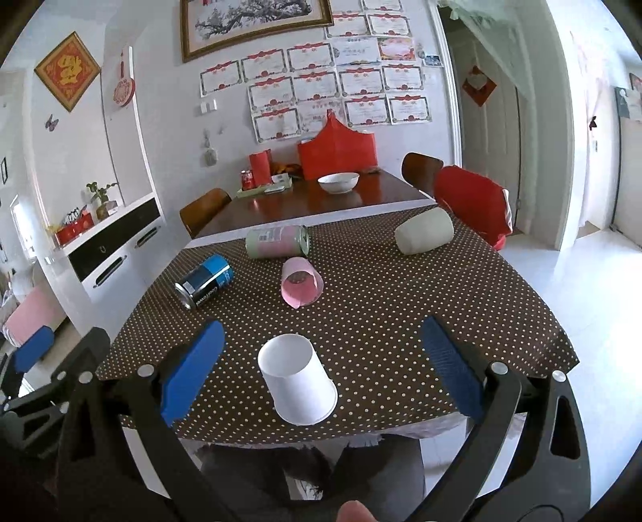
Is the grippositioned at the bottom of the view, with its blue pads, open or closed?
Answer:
It is open.
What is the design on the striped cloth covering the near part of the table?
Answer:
The cloth is polka-dotted, not striped.
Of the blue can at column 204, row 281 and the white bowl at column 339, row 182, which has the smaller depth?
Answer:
The blue can
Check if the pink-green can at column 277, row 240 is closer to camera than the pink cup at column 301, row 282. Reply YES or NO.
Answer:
NO
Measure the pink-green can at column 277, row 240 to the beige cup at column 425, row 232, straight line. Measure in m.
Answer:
Approximately 0.313 m
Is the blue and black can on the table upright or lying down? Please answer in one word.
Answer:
Lying
